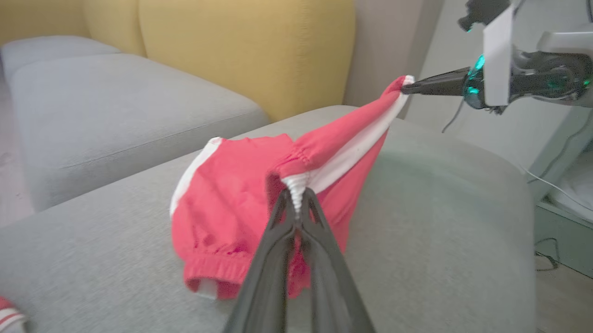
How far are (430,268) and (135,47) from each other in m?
1.777

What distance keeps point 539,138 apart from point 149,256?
1145 mm

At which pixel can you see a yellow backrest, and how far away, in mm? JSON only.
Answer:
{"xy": [240, 50], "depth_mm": 758}

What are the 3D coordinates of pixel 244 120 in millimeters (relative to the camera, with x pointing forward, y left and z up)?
(639, 148, 160)

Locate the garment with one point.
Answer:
[231, 208]

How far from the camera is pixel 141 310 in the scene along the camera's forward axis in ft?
0.561

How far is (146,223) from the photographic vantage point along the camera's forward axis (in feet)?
0.789

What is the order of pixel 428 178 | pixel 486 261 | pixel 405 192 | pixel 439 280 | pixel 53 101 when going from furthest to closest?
pixel 53 101
pixel 428 178
pixel 405 192
pixel 486 261
pixel 439 280

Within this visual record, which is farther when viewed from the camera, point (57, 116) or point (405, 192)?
point (57, 116)

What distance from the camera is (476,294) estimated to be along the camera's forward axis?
21.1 centimetres

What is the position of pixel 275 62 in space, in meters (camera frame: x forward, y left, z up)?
(0.686, 0.065, 0.350)

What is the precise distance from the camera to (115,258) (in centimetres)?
20.6

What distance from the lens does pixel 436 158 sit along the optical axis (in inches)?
15.39

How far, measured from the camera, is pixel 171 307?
0.572 feet

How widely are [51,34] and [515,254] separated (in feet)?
9.752

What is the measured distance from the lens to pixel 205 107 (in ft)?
1.950

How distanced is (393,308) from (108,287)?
9.51 inches

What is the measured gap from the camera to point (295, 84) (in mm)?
692

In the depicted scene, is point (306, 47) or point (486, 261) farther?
point (306, 47)
